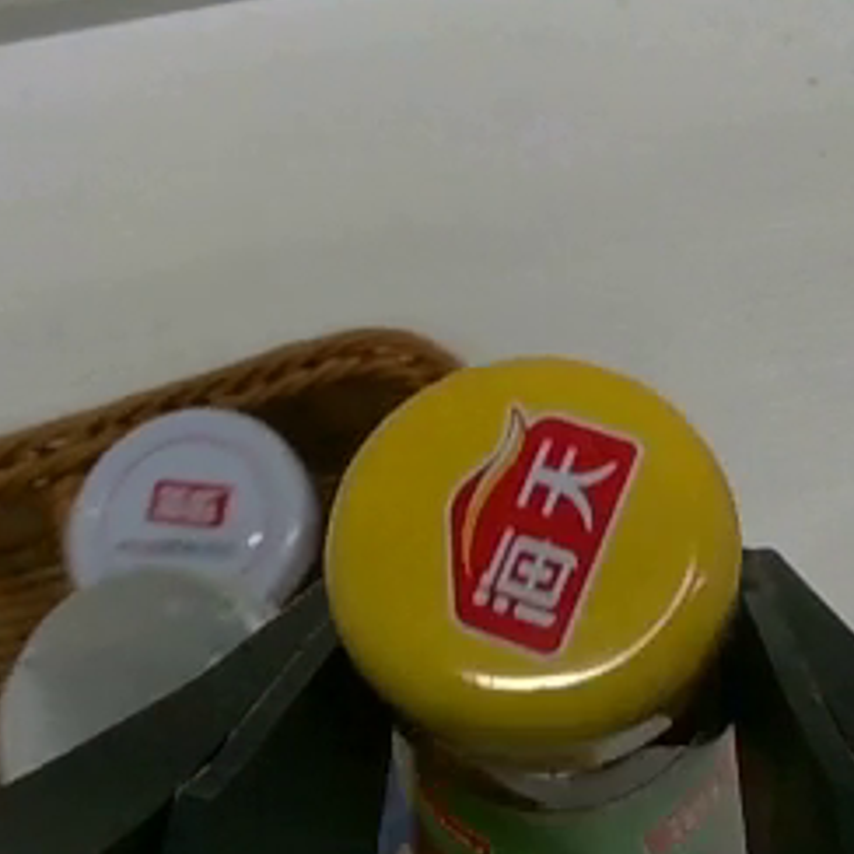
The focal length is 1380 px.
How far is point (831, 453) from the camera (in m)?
0.444
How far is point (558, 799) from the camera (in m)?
0.132
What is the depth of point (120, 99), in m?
0.533
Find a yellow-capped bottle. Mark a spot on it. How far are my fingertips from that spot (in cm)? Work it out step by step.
Where the fingertips would meet: pixel (562, 586), depth ≈ 14.9 cm
Yellow-capped bottle: pixel (537, 537), depth ≈ 11.8 cm
Ahead = object depth − fingertip depth = 11.8 − 14.9 = -3.1 cm
Right of the fingertips ≈ -0.1 cm
Down from the fingertips ≈ -0.8 cm
Total distance = √(ahead² + right² + down²) = √((-3.1)² + (-0.1)² + (-0.8)²) = 3.2 cm
